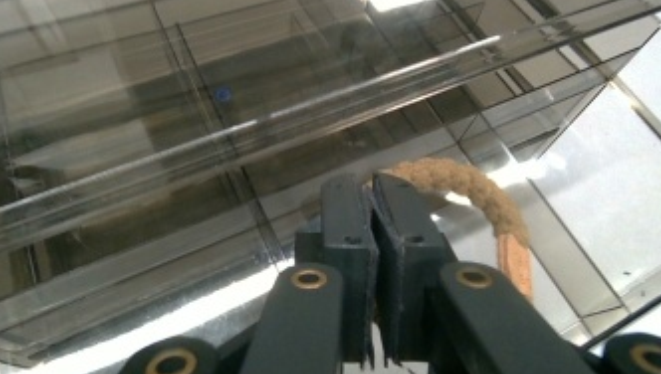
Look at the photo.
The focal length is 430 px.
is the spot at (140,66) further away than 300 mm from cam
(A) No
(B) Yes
A
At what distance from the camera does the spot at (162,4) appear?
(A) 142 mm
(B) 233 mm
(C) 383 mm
B
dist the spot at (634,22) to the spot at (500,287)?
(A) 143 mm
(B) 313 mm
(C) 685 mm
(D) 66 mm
A
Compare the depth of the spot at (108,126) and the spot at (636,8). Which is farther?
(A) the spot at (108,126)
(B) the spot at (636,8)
A
